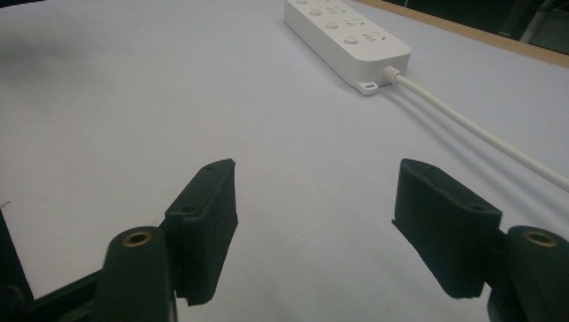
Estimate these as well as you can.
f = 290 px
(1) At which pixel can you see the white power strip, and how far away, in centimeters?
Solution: (x=345, y=39), 30.1 centimeters
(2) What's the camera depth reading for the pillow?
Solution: Not found
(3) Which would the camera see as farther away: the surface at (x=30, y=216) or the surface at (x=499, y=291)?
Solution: The surface at (x=30, y=216)
